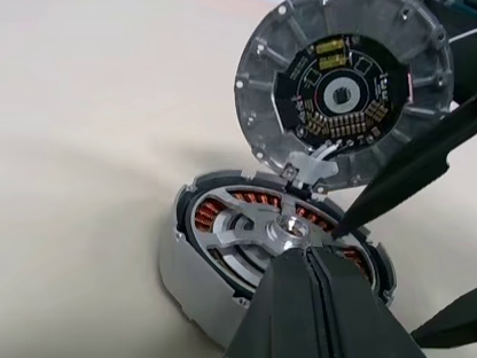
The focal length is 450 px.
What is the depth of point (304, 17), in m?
0.16
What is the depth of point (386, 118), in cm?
17.2
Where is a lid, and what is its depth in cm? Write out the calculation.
Location: (343, 79)
Edges: (255, 153), (423, 5)
Apparent size = sqrt((423 - 255)^2 + (153 - 5)^2) = 224 px
Real size ≈ 8.3 cm
Depth = focal length * real size / apparent size = 450 * 8.3 / 224 = 16.7 cm
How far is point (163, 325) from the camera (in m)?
0.16
